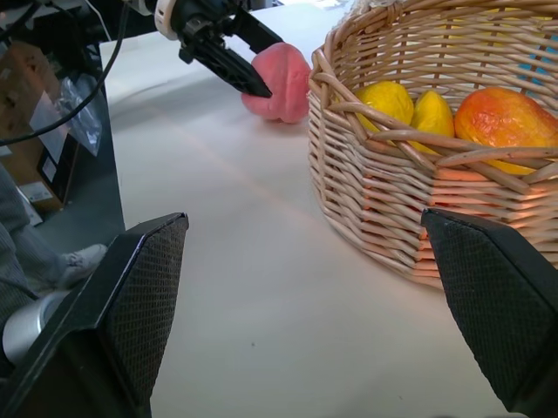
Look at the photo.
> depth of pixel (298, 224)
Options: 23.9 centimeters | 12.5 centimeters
23.9 centimeters
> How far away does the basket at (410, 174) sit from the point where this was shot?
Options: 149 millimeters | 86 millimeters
149 millimeters
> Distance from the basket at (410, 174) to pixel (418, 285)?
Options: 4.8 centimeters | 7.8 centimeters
7.8 centimeters
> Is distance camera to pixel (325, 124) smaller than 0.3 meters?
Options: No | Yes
Yes
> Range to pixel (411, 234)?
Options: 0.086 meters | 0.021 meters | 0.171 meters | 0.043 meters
0.171 meters
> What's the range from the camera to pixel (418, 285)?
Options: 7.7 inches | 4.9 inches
7.7 inches
